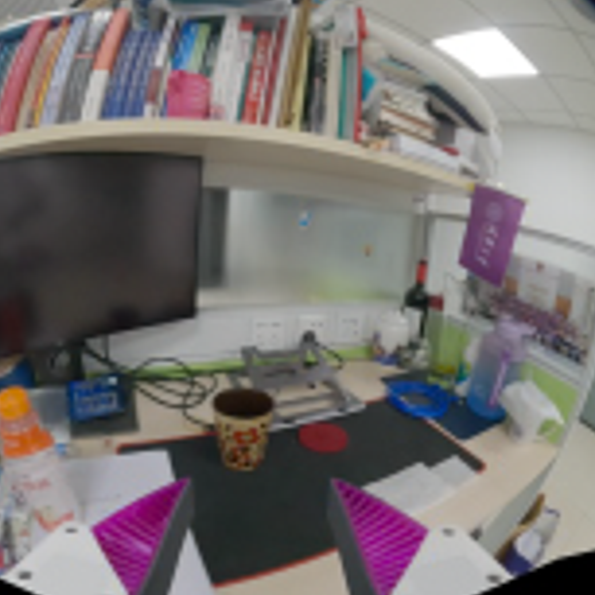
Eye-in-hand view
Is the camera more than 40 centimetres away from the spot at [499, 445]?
yes
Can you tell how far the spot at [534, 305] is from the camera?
about 61.1 centimetres
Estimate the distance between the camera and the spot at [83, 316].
about 50.0 centimetres
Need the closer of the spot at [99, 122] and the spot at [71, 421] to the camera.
the spot at [99, 122]
